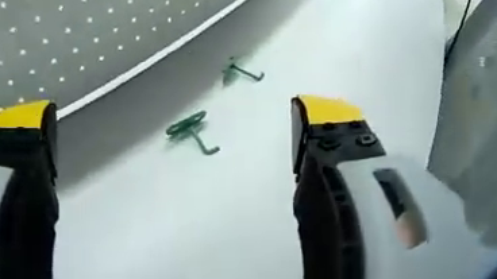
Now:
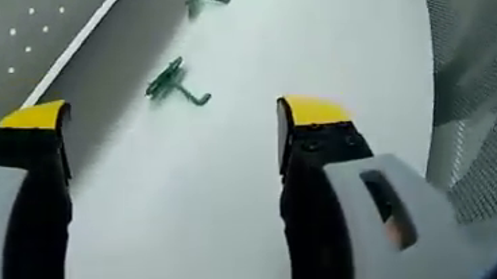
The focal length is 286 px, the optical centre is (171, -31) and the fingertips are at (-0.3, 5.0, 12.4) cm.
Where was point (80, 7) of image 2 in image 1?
[135, 51]
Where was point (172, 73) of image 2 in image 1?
[193, 123]
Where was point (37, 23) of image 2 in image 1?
[96, 51]
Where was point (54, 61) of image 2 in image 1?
[95, 89]
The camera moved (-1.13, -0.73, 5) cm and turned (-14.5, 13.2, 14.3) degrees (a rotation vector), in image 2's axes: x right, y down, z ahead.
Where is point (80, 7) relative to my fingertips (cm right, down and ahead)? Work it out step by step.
Match in image 1: (135, 51)
Lens distortion: too large to triangulate
Estimated depth ~ 28.3 cm
Right of the camera ~ -9.4 cm
Down from the camera ~ 3.9 cm
From the fingertips = (right, down, depth) - fingertips = (-9.4, 3.9, 28.3) - (-0.3, 5.0, 12.4) = (-9.1, -1.1, 15.9) cm
Between the fingers? no
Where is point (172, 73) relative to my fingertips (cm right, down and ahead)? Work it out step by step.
Match in image 1: (193, 123)
Lens distortion: too large to triangulate
Estimated depth ~ 23.4 cm
Right of the camera ~ 0.1 cm
Down from the camera ~ 8.9 cm
From the fingertips = (right, down, depth) - fingertips = (0.1, 8.9, 23.4) - (-0.3, 5.0, 12.4) = (0.4, 3.9, 11.0) cm
Between the fingers? no
